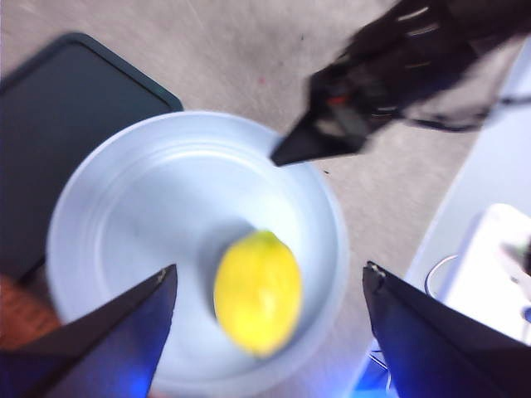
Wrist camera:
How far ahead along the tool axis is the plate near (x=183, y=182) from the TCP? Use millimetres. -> 215 millimetres
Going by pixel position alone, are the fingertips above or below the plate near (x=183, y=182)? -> Below
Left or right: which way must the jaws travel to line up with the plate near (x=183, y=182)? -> Left
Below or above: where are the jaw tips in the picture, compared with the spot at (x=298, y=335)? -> Above
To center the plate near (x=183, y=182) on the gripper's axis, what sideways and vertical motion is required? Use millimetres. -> Left 80 millimetres, down 33 millimetres
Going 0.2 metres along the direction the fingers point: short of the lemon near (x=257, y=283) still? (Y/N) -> N
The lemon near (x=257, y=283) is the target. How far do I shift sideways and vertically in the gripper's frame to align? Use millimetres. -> Left 11 millimetres, down 71 millimetres
